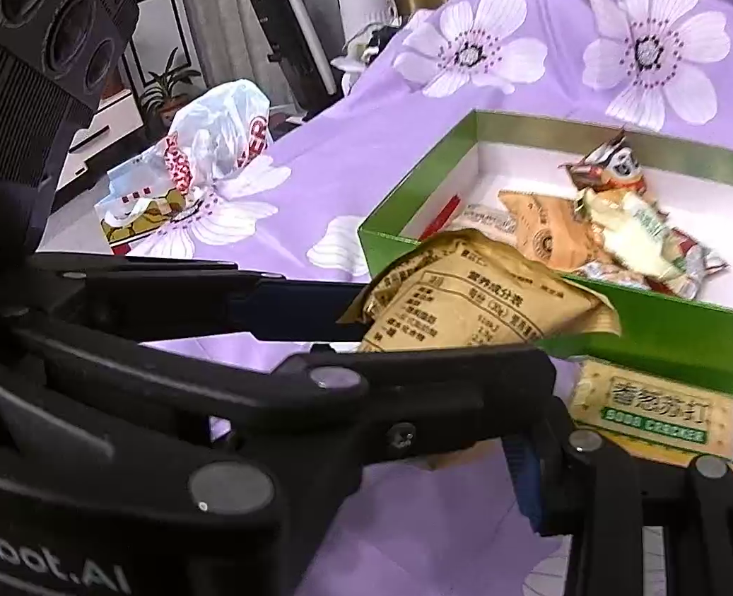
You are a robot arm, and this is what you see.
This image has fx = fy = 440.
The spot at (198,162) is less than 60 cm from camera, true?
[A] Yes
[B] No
B
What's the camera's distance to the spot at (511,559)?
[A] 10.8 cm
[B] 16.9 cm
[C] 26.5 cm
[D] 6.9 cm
B
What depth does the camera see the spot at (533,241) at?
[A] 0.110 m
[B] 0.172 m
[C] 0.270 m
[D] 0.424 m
C
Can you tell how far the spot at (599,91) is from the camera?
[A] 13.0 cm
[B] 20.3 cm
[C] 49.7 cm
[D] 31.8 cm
C
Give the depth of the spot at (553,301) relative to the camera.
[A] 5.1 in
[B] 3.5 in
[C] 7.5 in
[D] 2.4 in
B
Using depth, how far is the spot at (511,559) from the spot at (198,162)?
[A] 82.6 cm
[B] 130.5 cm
A
